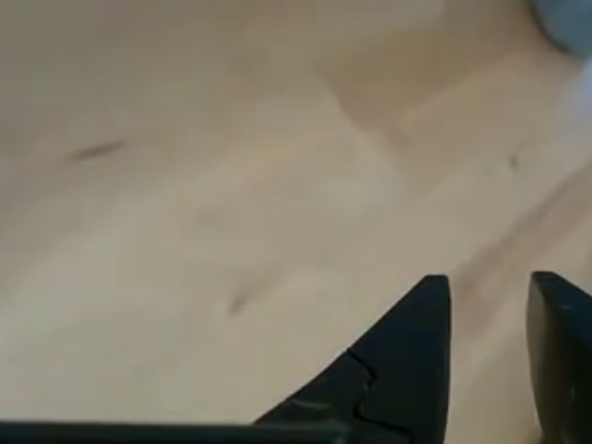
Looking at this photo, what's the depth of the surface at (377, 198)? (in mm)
330 millimeters
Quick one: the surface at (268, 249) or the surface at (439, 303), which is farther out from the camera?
the surface at (268, 249)
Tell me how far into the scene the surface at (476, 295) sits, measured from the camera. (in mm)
330 millimeters
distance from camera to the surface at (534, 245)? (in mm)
358 millimeters
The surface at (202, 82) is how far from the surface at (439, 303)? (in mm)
252 millimeters
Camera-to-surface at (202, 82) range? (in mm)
319 millimeters
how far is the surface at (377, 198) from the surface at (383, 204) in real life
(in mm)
4 millimeters
